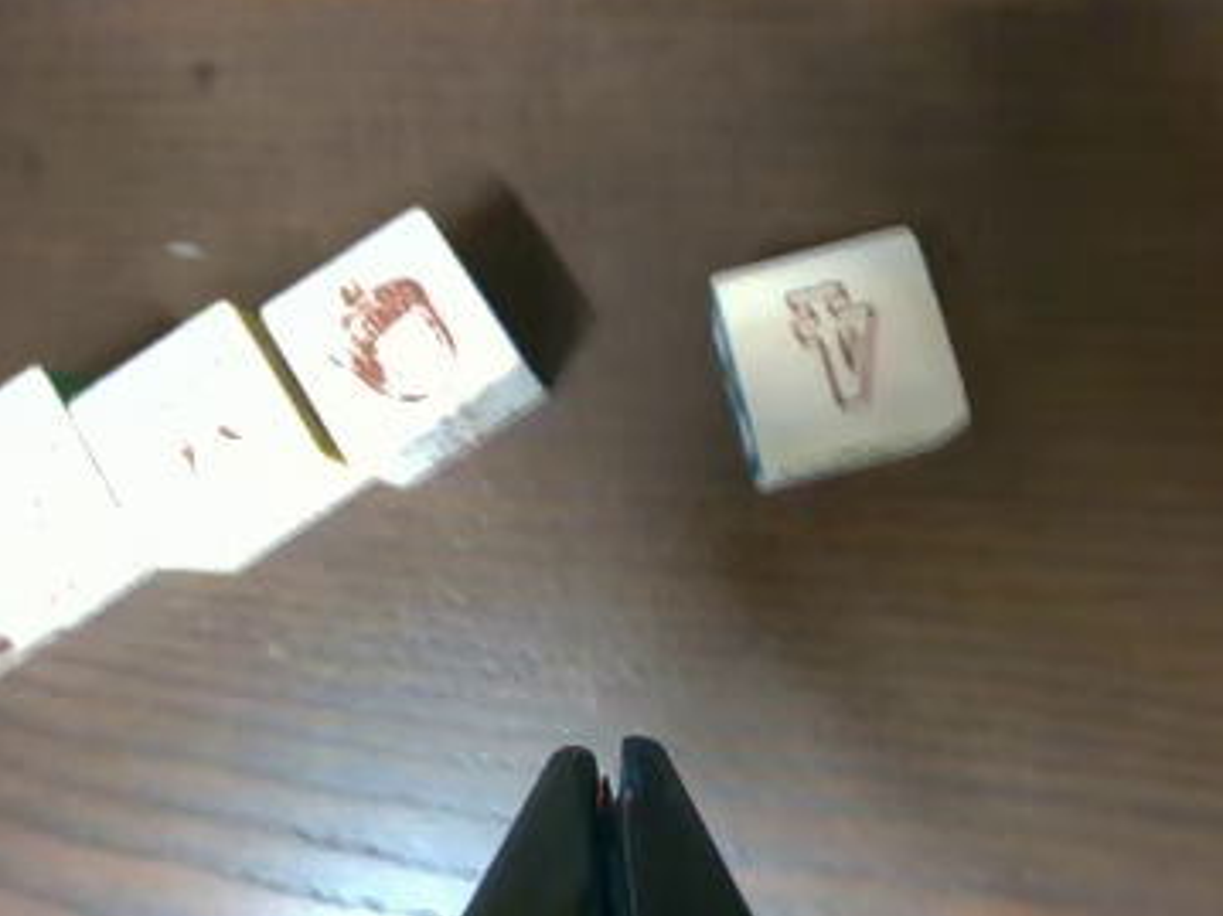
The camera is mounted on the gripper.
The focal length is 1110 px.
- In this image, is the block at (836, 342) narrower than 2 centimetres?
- no
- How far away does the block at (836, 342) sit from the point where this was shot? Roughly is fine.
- 0.16 metres.
